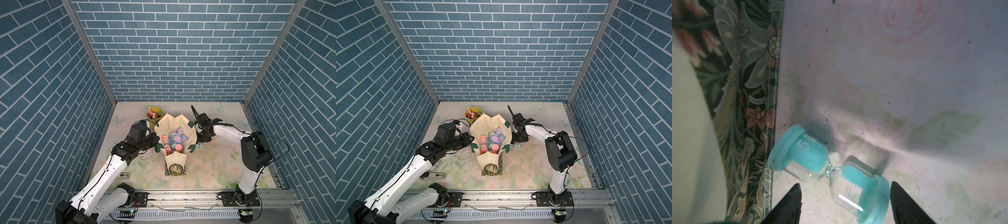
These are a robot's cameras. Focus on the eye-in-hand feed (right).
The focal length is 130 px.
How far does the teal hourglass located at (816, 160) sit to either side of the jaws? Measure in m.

0.023 meters left.

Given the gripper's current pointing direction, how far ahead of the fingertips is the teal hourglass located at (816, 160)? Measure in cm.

2.2 centimeters.

